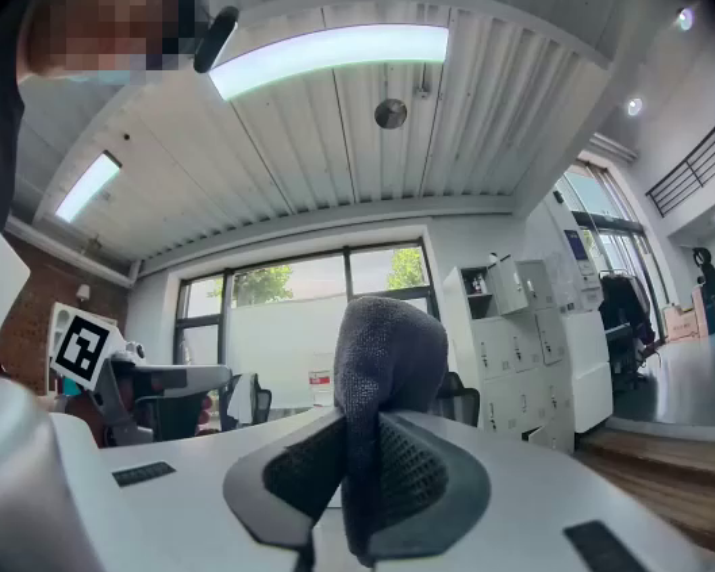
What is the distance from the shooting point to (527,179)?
1.95 m

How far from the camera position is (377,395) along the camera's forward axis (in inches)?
3.57

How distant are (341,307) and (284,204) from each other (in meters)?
1.42

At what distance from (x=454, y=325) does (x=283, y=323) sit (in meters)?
1.98

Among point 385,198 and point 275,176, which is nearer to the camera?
point 275,176

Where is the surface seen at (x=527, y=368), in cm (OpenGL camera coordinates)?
(137.5, -64.0, -128.0)

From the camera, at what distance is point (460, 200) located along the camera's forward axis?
234.2cm

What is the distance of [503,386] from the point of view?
1261mm

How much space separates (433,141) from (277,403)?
10.765 feet

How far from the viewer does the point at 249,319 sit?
100.10 inches

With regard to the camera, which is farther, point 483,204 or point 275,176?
point 483,204

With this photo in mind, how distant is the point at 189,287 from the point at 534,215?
540.0cm

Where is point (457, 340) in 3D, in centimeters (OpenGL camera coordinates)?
(92.5, -49.0, -173.7)

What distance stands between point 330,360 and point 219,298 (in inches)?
83.52

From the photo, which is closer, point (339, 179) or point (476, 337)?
point (476, 337)

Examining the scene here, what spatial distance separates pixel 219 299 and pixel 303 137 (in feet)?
7.96

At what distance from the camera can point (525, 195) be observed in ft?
6.81

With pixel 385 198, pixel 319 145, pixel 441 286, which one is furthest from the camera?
pixel 385 198

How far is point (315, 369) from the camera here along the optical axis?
5.432ft

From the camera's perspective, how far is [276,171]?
1.87 m

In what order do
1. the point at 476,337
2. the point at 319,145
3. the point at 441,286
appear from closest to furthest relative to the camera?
the point at 476,337
the point at 319,145
the point at 441,286

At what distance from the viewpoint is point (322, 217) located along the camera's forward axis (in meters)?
2.40

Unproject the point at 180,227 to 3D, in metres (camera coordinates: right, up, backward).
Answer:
(-2.398, 0.834, -2.282)
